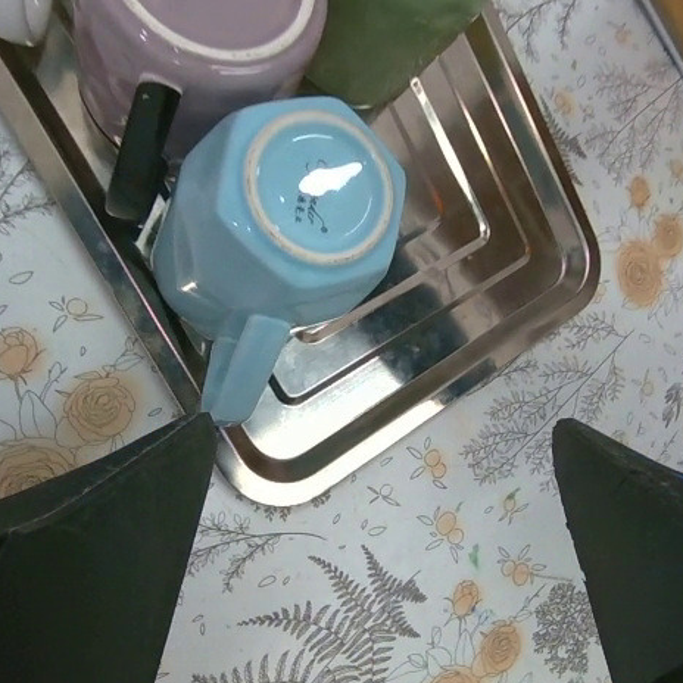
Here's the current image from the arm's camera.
Only counting the approach direction, the mug seen at (278, 228) is forward of the fingertip plane by 53 mm.
Along the tool axis, the tray seen at (495, 264) sits beyond the tool tip by 175 mm.
In the left-right direction, the tray seen at (495, 264) is displaced from the claw by 63 mm to the right.
The mug seen at (278, 228) is positioned to the gripper's left.
